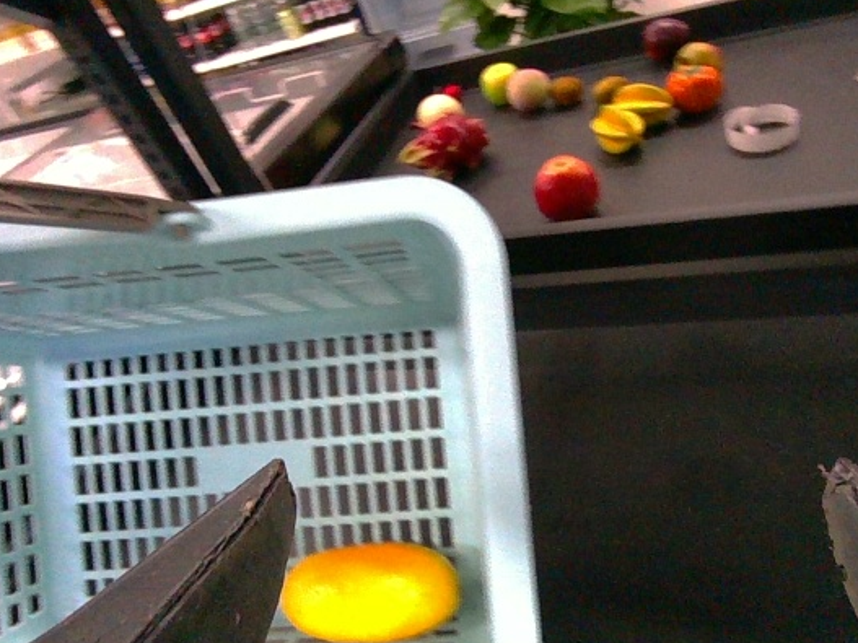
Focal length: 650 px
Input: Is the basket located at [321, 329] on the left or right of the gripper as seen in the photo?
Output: Left.
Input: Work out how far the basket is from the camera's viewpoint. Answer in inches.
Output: 17.3 inches.
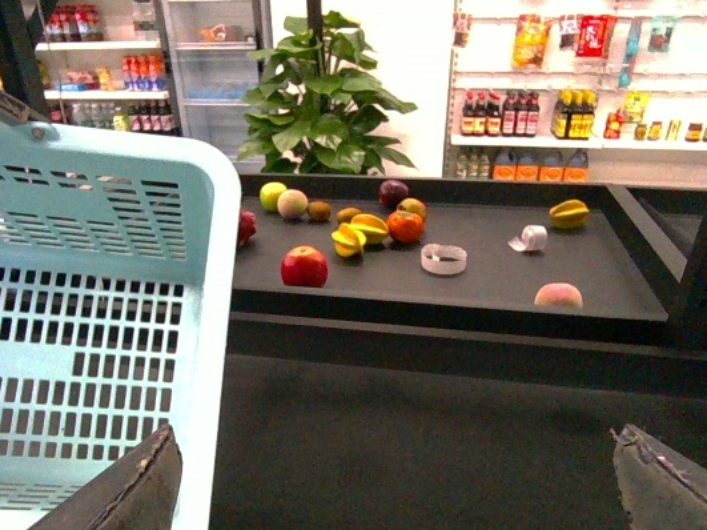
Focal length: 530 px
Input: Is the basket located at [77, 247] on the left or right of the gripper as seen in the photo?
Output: Left.
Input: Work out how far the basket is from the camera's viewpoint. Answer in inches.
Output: 18.2 inches.
